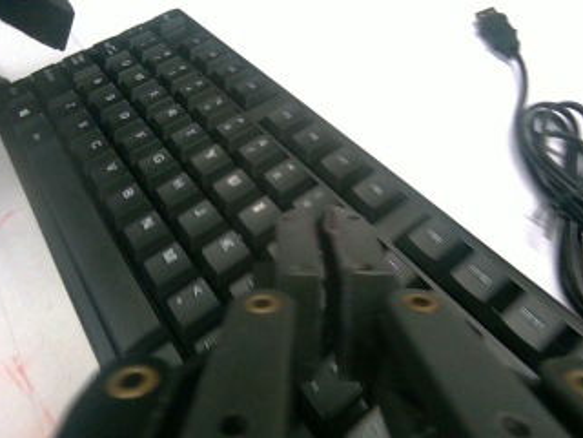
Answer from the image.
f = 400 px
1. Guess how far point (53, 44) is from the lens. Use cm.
About 18.5 cm from the camera.
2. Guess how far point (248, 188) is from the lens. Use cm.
About 15.6 cm from the camera.
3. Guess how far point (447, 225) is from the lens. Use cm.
About 14.1 cm from the camera.
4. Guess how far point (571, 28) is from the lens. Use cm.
About 24.9 cm from the camera.
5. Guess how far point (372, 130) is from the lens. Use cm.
About 20.4 cm from the camera.
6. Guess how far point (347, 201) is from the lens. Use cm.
About 15.5 cm from the camera.
